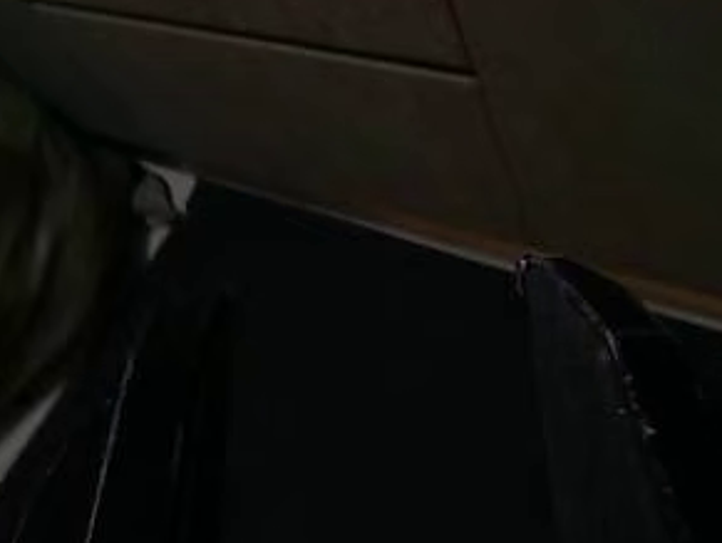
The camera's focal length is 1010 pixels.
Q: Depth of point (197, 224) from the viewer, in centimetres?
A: 104.4 cm
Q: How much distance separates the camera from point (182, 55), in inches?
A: 32.2 in
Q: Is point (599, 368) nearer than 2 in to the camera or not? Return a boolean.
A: false
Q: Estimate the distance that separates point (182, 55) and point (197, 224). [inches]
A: 10.3 in
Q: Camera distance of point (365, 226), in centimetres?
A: 95.3 cm
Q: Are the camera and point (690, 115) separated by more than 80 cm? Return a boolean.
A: false
